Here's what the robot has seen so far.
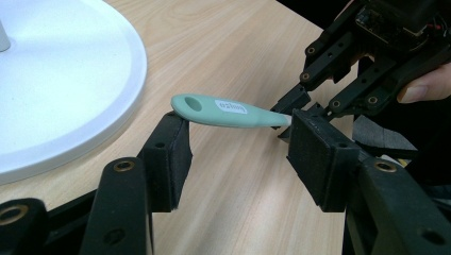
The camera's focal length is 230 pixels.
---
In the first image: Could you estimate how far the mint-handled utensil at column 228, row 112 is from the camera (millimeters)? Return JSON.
{"result_mm": 100}
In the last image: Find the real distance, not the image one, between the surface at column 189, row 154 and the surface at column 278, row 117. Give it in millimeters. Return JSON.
{"result_mm": 63}
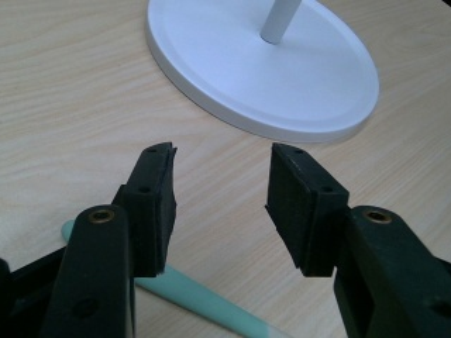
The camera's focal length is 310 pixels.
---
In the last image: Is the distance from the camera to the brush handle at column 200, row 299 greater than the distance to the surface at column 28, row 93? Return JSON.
{"result": false}
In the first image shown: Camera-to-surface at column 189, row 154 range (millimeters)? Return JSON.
{"result_mm": 99}
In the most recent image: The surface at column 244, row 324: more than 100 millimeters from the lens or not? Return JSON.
{"result": true}
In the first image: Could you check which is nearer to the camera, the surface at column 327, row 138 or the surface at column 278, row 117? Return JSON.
{"result": "surface at column 327, row 138"}
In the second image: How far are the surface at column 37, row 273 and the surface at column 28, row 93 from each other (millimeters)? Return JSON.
{"result_mm": 149}
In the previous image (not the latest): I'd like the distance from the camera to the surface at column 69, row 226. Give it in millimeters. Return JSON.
{"result_mm": 63}
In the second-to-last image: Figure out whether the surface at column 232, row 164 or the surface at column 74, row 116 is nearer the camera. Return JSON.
{"result": "surface at column 74, row 116"}
